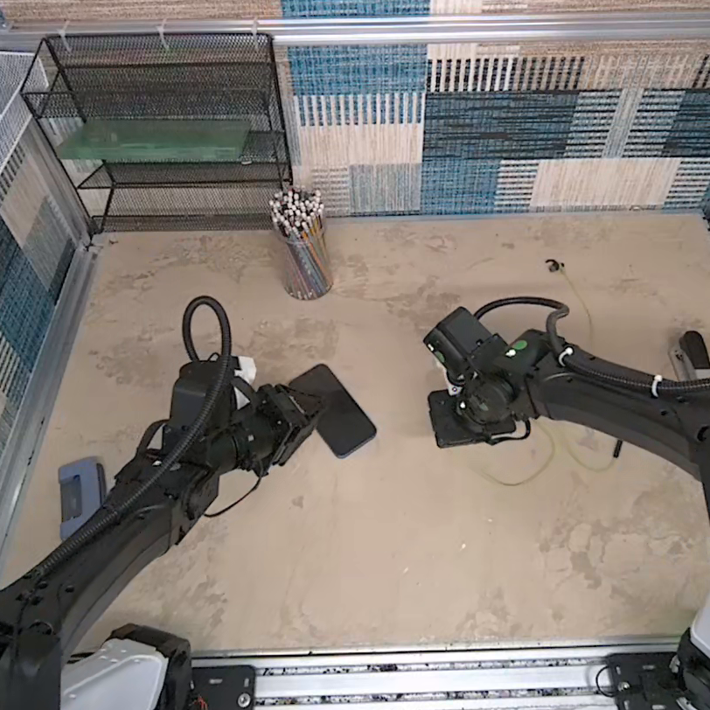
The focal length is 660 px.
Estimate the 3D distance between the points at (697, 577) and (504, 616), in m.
0.249
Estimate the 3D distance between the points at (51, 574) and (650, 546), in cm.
71.4
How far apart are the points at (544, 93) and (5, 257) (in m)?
0.888
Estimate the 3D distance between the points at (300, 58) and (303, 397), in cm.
52.7
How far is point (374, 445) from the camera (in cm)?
95.0
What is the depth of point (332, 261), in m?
1.180
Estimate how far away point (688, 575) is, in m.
0.834
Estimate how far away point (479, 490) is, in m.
0.903
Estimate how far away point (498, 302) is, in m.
0.883
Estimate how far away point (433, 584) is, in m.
0.834
